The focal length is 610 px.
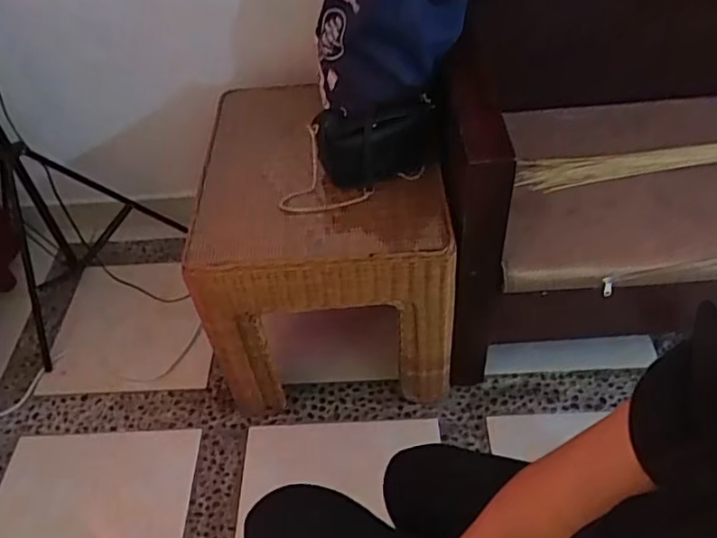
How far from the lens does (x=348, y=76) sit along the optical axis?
1030mm

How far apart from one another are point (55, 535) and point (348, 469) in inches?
26.96

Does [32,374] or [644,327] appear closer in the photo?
[644,327]

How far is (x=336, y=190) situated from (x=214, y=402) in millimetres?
577

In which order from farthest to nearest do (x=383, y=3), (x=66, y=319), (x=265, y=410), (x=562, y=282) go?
(x=66, y=319) → (x=265, y=410) → (x=562, y=282) → (x=383, y=3)

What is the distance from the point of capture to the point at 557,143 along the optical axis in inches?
51.15

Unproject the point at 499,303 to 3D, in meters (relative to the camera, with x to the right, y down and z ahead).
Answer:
(0.251, 0.062, 1.089)

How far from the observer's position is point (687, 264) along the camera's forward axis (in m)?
1.046

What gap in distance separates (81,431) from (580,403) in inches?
41.83

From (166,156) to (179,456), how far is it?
742 millimetres

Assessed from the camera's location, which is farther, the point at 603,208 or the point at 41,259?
the point at 41,259

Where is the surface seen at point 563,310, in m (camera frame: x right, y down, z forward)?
(0.370, 0.074, 1.103)

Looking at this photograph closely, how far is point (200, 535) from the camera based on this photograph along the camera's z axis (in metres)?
1.141

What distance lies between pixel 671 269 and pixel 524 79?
45.7 cm

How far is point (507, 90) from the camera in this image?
1.187 metres

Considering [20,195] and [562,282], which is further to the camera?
[20,195]

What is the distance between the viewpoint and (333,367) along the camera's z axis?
1415 millimetres

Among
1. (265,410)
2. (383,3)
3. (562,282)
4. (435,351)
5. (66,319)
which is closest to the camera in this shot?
(383,3)

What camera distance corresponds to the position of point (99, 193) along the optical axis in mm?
1574

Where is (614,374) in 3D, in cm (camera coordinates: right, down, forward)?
(54.2, 22.3, 129.4)

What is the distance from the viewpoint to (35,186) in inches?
58.36

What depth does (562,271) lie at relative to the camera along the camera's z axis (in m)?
1.049

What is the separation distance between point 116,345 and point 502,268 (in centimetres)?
94.2
